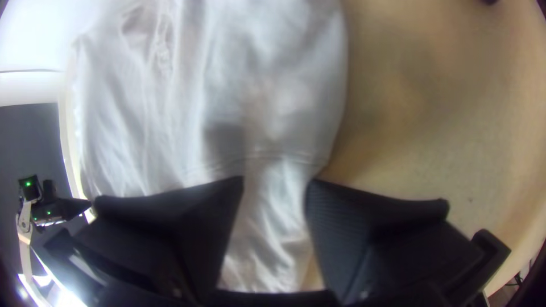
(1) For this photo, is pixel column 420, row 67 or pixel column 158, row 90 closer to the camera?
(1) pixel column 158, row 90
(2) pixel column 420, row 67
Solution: (2)
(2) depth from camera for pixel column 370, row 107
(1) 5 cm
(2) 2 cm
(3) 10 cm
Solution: (3)
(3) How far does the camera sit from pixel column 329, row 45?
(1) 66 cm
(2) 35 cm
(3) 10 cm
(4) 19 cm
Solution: (3)
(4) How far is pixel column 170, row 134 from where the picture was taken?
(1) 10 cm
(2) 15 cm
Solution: (2)
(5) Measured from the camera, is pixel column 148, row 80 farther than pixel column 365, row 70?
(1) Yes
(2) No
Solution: (1)
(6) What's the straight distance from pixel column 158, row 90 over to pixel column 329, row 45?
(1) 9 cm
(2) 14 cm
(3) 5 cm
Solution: (2)
